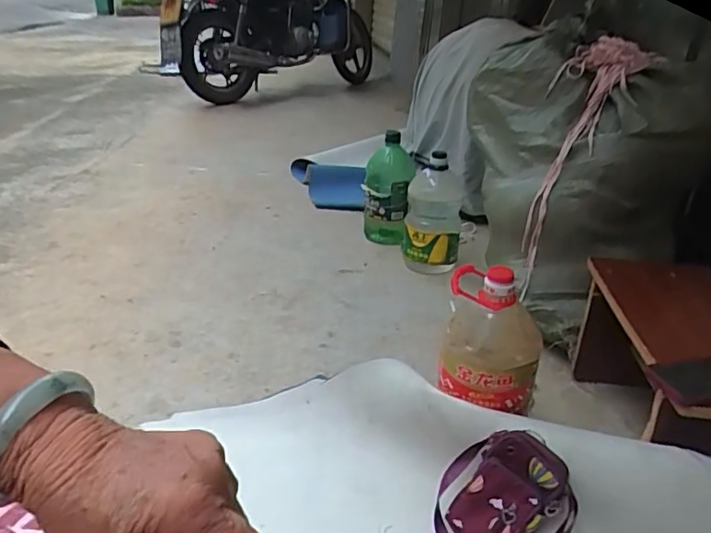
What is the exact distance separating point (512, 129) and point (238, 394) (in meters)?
0.930

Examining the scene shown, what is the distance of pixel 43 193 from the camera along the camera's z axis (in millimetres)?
2190

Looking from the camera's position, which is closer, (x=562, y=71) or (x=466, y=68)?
(x=562, y=71)

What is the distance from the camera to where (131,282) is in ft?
5.162

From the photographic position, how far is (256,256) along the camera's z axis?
170.0 cm

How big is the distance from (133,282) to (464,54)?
148.3cm

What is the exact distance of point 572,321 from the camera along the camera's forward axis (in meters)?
1.246

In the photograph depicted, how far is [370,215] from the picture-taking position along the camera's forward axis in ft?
6.026

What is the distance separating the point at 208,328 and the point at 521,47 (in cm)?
108.1

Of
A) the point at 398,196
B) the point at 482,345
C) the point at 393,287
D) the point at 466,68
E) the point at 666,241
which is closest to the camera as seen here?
the point at 482,345

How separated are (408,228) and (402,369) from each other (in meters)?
0.757

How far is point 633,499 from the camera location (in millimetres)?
817

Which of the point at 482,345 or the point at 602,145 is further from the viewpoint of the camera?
the point at 602,145

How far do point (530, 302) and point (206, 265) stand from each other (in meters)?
0.914

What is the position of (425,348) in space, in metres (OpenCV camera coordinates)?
(0.165, 0.194, 1.349)

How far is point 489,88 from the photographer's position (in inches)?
62.77

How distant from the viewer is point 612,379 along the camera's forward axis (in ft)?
3.987

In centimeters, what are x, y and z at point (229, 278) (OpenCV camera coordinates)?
(-34.9, 3.5, 158.7)

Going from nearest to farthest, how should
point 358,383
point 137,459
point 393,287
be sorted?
point 137,459 < point 358,383 < point 393,287

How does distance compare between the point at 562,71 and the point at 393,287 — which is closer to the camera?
the point at 562,71

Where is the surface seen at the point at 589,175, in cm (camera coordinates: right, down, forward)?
(50.0, -19.4, 122.5)

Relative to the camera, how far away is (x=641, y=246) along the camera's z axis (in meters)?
1.382

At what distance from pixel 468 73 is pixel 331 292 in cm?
106.7
